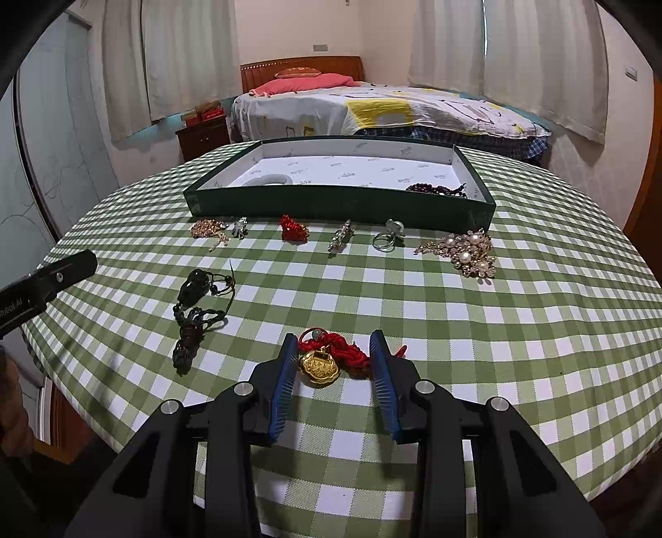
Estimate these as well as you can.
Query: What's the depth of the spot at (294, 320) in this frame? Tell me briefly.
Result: 15.7 cm, roughly.
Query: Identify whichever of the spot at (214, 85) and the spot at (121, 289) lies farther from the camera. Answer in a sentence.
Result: The spot at (214, 85) lies farther out.
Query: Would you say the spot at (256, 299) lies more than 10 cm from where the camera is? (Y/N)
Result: Y.
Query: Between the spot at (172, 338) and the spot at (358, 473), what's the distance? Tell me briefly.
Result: About 14.5 cm, straight-line.
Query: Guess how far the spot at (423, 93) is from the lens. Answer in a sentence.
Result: The camera is 116.0 cm from the spot at (423, 93).
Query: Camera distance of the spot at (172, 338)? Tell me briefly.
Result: Roughly 14.8 cm from the viewpoint.
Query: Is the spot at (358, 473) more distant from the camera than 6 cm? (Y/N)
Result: Y.
